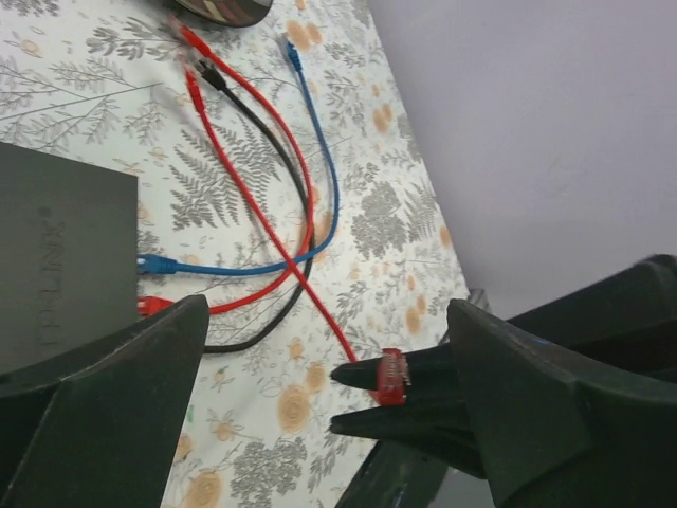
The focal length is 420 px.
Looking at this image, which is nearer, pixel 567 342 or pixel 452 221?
pixel 567 342

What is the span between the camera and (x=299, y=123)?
47.6cm

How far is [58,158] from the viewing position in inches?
9.57

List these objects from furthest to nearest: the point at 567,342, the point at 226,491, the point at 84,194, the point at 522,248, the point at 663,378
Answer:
the point at 522,248 → the point at 226,491 → the point at 84,194 → the point at 567,342 → the point at 663,378

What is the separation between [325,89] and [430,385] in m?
0.46

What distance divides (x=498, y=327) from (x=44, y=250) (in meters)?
0.24

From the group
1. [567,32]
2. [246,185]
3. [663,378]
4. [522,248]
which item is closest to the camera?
[663,378]

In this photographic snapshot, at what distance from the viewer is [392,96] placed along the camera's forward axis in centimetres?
69.3

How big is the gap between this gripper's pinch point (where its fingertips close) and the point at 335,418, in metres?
0.05

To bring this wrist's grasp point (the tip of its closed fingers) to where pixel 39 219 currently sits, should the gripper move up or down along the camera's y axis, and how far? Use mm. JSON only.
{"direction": "up", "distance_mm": 39}

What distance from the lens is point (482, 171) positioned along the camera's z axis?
72.9 cm

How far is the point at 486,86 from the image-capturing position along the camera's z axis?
2.230 ft

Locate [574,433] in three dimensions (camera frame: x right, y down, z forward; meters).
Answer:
(0.043, 0.031, 0.073)

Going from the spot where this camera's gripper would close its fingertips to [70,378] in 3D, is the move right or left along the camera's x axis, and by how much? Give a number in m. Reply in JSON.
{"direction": "left", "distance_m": 0.047}

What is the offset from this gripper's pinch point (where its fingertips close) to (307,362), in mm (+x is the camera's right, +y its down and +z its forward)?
(-21, 84, 257)

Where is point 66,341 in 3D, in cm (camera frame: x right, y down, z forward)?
(-14.6, 4.6, 22.7)

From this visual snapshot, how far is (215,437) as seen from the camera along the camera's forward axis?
0.31 metres

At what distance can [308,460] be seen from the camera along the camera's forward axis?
38.1 cm

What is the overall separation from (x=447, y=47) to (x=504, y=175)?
9.25 inches

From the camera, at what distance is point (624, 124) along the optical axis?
60.3 centimetres

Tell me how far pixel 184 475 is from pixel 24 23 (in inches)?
12.64

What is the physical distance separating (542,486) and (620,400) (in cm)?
3.4

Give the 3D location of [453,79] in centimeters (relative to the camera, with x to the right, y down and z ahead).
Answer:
(20.9, -30.3, 70.2)

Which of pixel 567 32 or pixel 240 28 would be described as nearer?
pixel 240 28

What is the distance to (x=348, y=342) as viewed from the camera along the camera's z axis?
1.521 ft

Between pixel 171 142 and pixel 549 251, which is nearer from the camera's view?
pixel 171 142

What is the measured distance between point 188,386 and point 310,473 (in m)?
0.29
